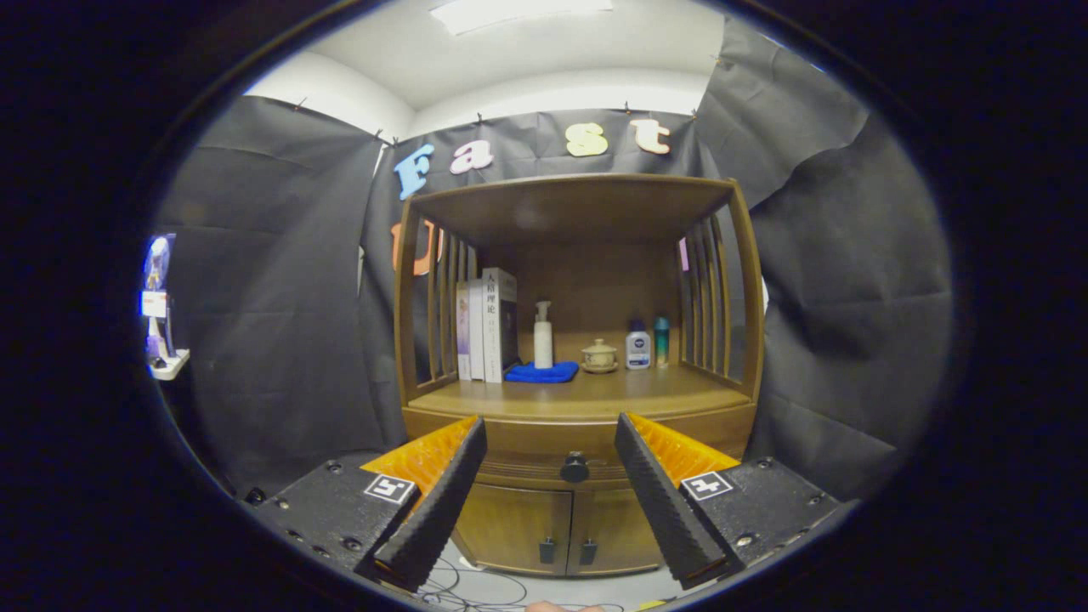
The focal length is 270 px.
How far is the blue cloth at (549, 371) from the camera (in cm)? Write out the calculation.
Physical span ≈ 14.6 cm
Endpoints: (507, 373), (576, 371)
Span in the image = √((576 - 507)² + (373 - 371)²) = 69 px
Distance = focal length · physical span / span in the image = 270 · 14.6 / 69 = 57.1 cm
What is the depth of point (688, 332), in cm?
61.6
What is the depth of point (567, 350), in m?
0.69
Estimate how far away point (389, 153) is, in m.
1.00
